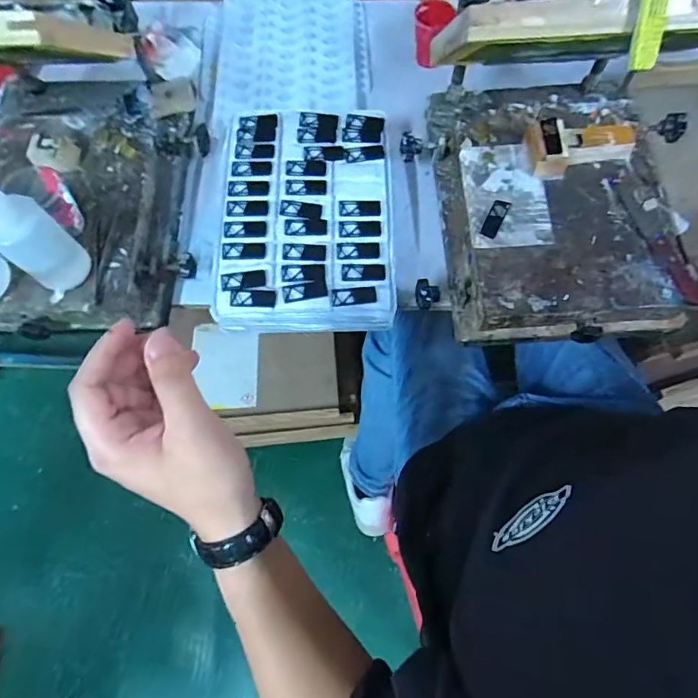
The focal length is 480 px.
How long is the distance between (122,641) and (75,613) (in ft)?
0.456

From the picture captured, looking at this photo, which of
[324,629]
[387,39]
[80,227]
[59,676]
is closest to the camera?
[324,629]

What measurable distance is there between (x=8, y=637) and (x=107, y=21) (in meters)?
1.288

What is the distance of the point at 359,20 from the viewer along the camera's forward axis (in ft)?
2.727

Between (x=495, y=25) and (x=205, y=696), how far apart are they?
1297mm

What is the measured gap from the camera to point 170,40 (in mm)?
789

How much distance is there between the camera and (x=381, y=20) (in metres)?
0.836

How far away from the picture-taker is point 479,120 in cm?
64.2

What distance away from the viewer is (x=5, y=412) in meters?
1.316

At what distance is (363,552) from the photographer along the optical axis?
115.4cm

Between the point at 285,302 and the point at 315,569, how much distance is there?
0.789 metres

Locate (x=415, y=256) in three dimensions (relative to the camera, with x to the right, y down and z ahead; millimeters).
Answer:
(95, -132, 682)

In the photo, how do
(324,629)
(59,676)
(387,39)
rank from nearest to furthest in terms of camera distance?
(324,629), (387,39), (59,676)

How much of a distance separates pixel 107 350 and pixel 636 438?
0.587 metres

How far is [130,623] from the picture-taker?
109.4 centimetres

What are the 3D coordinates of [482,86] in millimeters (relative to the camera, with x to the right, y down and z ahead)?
(201, -394, 719)

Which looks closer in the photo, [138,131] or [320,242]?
[320,242]

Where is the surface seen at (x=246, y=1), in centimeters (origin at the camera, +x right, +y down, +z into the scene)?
(-17.5, -59.4, 82.4)

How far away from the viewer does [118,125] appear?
67.5 centimetres

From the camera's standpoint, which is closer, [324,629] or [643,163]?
[324,629]

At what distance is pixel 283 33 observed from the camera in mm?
806

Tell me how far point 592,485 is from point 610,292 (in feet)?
0.758

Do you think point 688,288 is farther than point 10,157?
No
